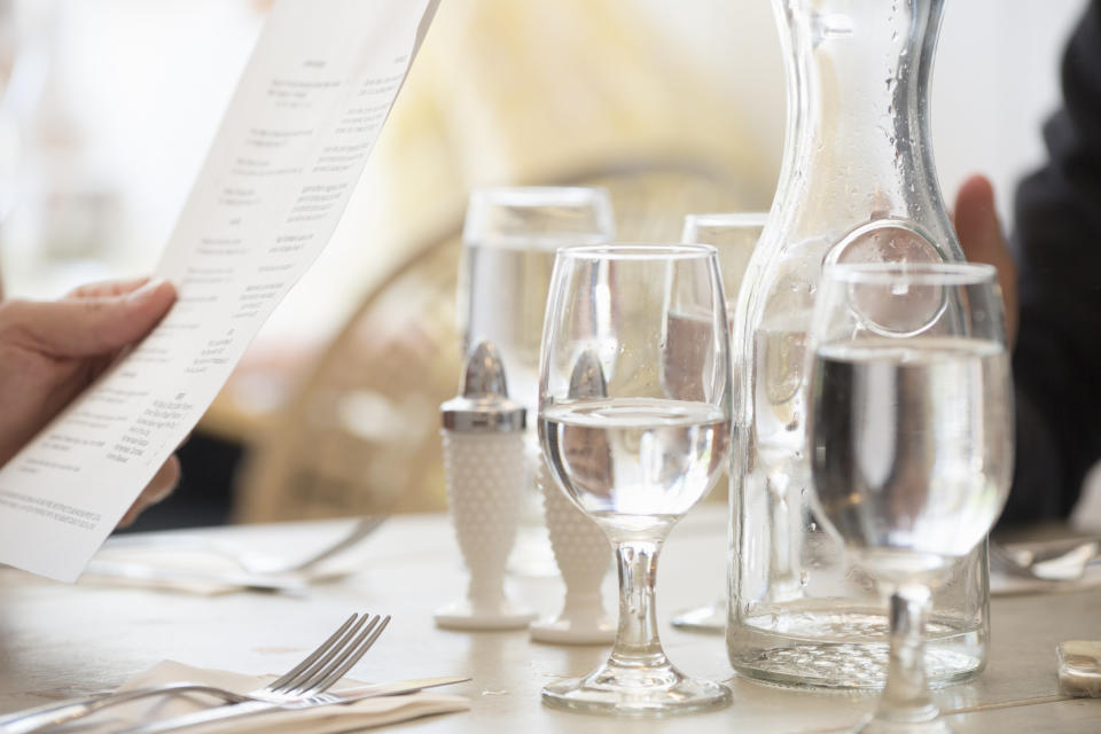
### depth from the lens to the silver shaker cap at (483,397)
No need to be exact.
That's 93 cm.

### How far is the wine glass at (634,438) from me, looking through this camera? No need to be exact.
Somewhere near 75 cm.

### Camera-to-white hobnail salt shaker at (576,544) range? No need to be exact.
About 90 cm.

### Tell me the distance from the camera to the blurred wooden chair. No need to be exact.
I'd estimate 162 cm.

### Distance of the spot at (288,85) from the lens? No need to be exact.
About 88 cm from the camera.

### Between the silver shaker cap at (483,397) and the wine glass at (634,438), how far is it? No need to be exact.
Best guess: 19 cm.

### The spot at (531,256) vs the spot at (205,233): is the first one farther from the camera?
yes

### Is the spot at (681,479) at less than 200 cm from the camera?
yes

